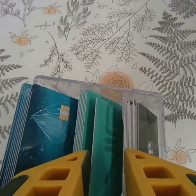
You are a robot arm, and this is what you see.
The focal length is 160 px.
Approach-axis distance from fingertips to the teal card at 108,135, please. 26mm
